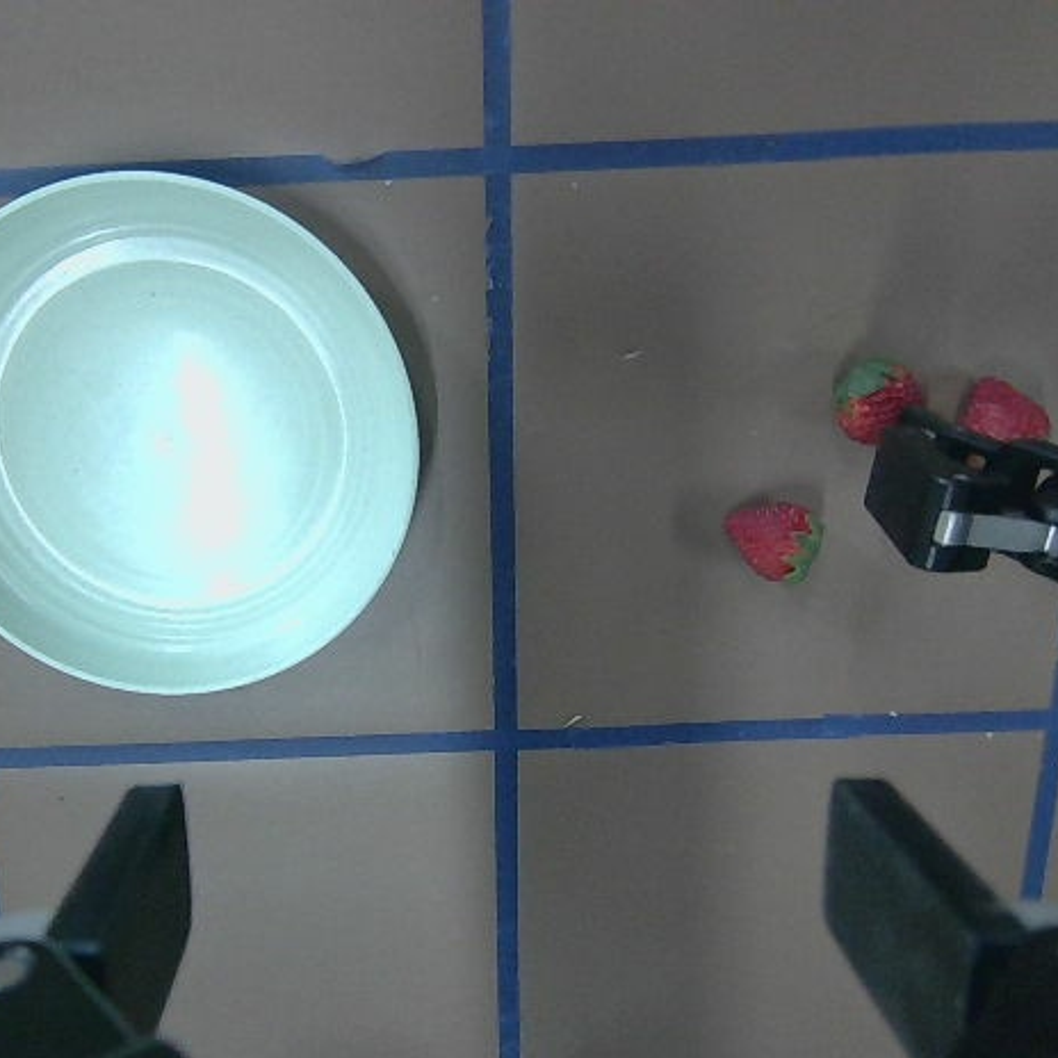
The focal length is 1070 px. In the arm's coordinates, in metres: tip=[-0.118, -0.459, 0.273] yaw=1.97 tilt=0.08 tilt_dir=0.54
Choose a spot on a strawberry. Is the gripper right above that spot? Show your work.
Strawberry: pixel (778, 534)
Spot straight below the gripper: (464, 442)
Gap right in the image ≈ 0.120 m
Gap up in the image ≈ -0.033 m
Image right, in the arm's axes = (cos(yaw), sin(yaw)) = (cos(1.97), sin(1.97)) = (-0.389, 0.921)
Image up, in the arm's axes = (-sin(yaw), cos(yaw)) = (-0.921, -0.389)
Move = gap right × image right + gap up × image up = 0.120 × (-0.389, 0.921) + (-0.033) × (-0.921, -0.389) = (-0.016, 0.123) m
Target = tip + move = (-0.118, -0.459) + (-0.016, 0.123) = (-0.134, -0.336) m
Length of the move = √((-0.016)² + 0.123²) = 0.124 m
Lined up (within 0.02 m)? 0.124 ≥ 0.02, so no
